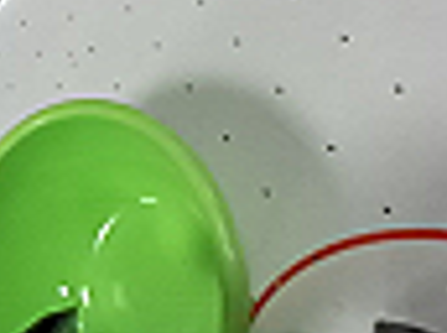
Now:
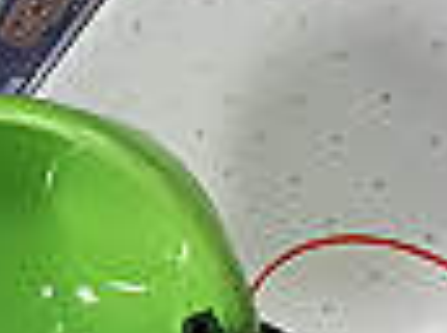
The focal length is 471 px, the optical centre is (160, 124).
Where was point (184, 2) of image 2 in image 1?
out of view
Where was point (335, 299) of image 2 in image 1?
hidden
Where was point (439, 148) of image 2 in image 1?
out of view
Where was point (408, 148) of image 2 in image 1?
out of view
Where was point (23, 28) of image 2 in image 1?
out of view
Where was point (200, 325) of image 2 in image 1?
on the gripper
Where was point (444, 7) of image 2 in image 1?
out of view
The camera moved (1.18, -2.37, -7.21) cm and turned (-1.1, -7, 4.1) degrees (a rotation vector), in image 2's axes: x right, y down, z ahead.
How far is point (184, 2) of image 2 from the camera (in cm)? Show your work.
Match in image 1: out of view, so can't triangulate
Estimated depth ~ 26.9 cm
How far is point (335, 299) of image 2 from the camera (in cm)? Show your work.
Match in image 1: hidden, so can't triangulate
Estimated depth ~ 19.2 cm
